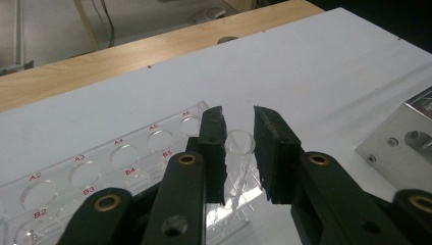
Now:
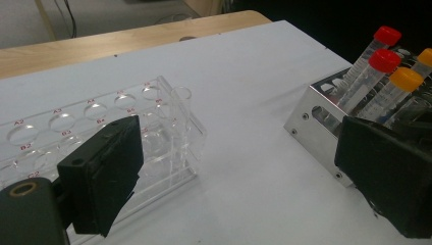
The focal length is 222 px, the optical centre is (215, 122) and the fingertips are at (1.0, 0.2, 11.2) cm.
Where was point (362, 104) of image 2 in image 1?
out of view
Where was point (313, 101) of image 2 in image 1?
[408, 124]
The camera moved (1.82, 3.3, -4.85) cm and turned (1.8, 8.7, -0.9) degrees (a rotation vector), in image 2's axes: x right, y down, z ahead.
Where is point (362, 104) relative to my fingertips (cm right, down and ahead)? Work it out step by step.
Same point in image 1: out of view, so can't triangulate
Depth by eye: about 22.5 cm
Right of the camera = (x - centre x) * depth / focal length = (362 - 215) * 22.5 / 222 = 14.9 cm
Down from the camera = (y - centre y) * depth / focal length = (104 - 122) * 22.5 / 222 = -1.8 cm
Offset = (right, down, depth) - fingertips = (14.9, -1.8, 22.5) - (1.0, 0.2, 11.2) = (13.9, -2.0, 11.3) cm
Would closing now pinch that exact spot? no
